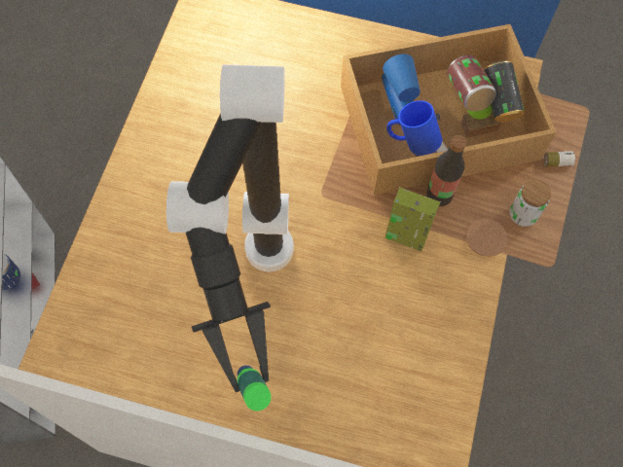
Q: Depth to pixel (379,61), please. (Unit: cm) No need to be exact.
A: 180
Q: If you measured straight from the bottle at (448,172) to the can at (471,83) with a ruler, what would you get, in cm? No need to be exact.
A: 22
Q: the depth at pixel (168,439), in cm? No need to be exact.
A: 157
Q: Find the depth of the bottle at (448,172). (Unit: cm) No need to be exact.
A: 161
